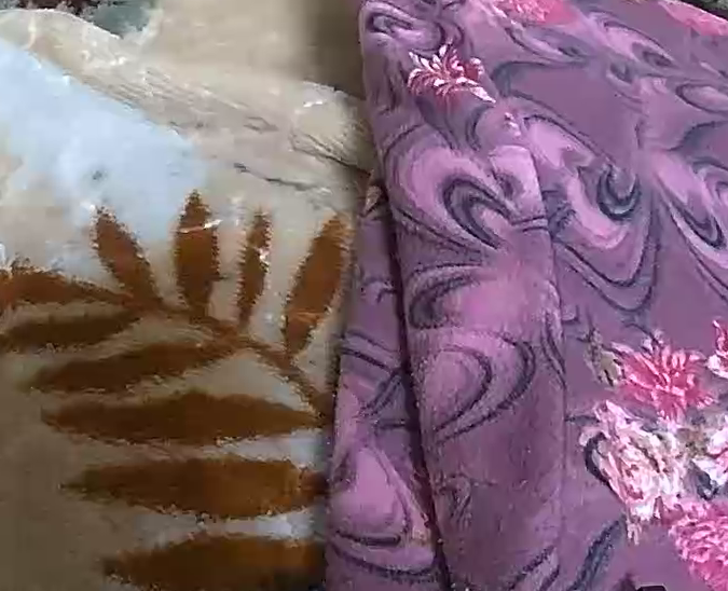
Query: Which has the larger depth value, the surface at column 90, row 205 or the surface at column 346, row 534?
Result: The surface at column 90, row 205.
Query: Would the surface at column 506, row 330 be farther from the viewpoint than the surface at column 142, row 121?
Result: No.
Query: Estimate the camera's range to the surface at column 253, row 307. Report lengths in centimetres.
Result: 12.8 cm.
Query: Could you estimate how far the surface at column 431, row 347 is from the camera, in centimetres?
Result: 11.3 cm.
Query: How far does the surface at column 297, row 559 lie from the point of view of this shot, in centimetres?
Result: 10.6 cm.
Query: Let me check the distance from the surface at column 90, row 205 to the surface at column 253, row 307. Report lengths in centimetres.
Result: 4.3 cm.
